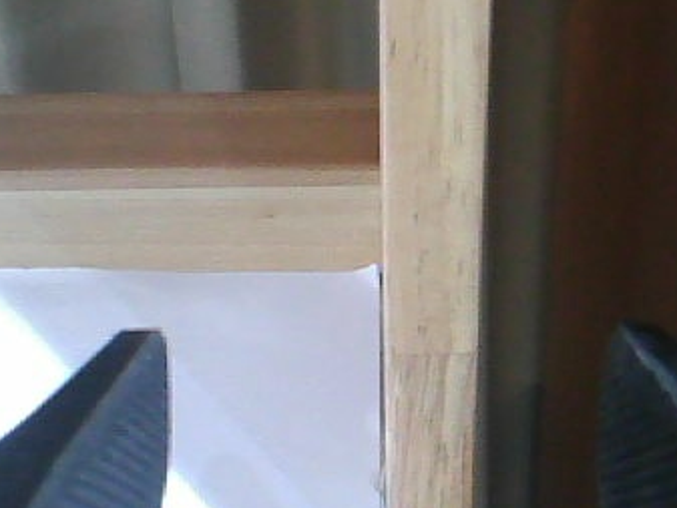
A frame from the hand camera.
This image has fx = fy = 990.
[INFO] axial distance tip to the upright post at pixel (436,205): 0.6 inches
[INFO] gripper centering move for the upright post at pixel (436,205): right 0.3 inches, up 0.7 inches
